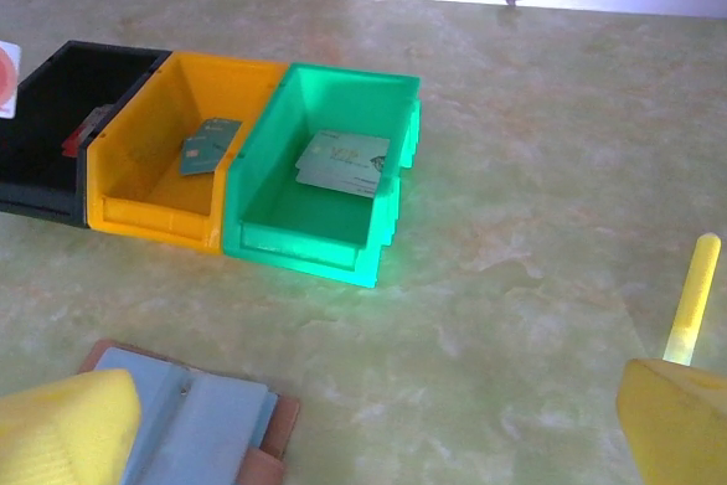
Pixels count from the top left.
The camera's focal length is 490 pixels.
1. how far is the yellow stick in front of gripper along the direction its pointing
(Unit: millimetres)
202
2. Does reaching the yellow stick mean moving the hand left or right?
right
